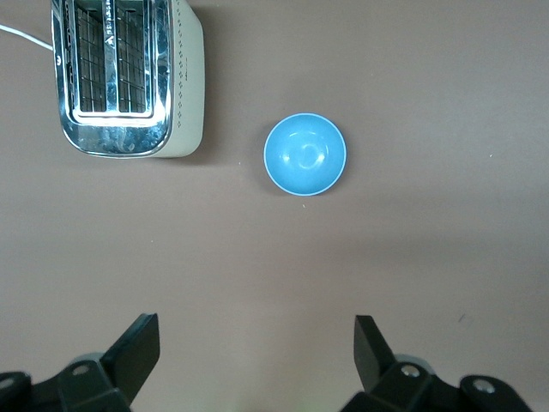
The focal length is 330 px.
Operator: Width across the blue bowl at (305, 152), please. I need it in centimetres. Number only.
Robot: 13.6
